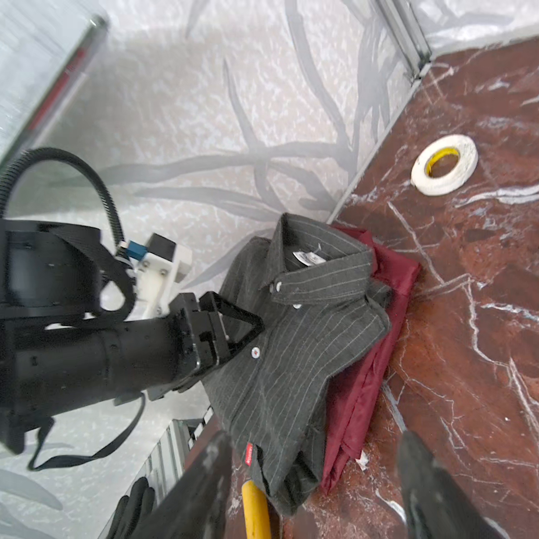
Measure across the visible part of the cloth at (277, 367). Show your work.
Actual span ≈ 24.6 cm
Edges: (239, 451), (340, 232)
Apparent span = sqrt((340 - 239)^2 + (451 - 232)^2) = 241 px
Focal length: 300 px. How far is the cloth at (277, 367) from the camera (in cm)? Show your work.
Distance = focal length * actual span / apparent span = 300 * 24.6 / 241 = 30.6 cm
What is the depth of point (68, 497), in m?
0.496
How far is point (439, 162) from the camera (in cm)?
37.0
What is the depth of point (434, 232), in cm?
33.6
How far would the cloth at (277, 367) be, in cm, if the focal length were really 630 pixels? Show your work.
Distance = focal length * actual span / apparent span = 630 * 24.6 / 241 = 64.3 cm
